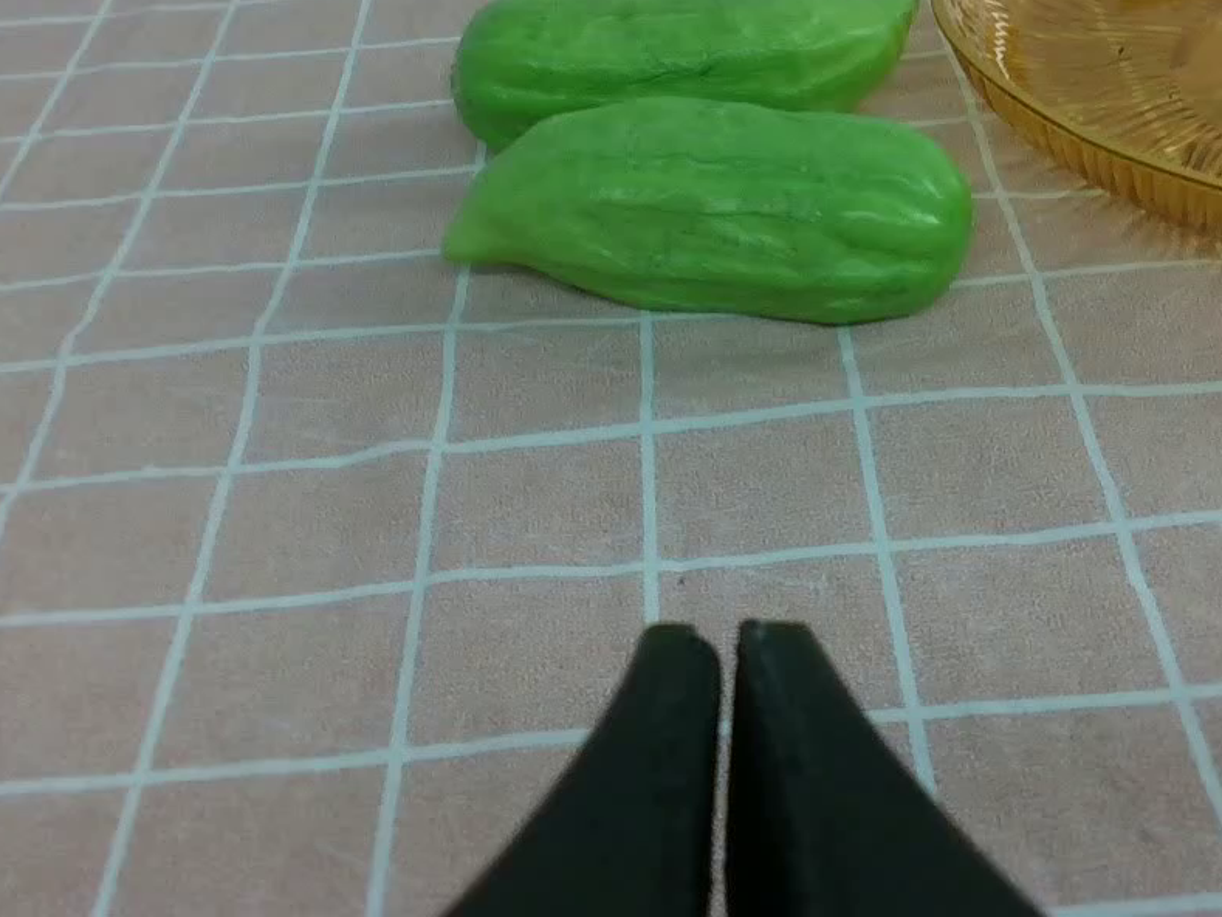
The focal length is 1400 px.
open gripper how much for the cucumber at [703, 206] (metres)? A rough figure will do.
I'd say 0.05 metres.

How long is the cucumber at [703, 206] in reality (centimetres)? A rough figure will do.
Roughly 12 centimetres at its longest.

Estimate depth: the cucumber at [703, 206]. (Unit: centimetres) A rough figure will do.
Somewhere near 32 centimetres.

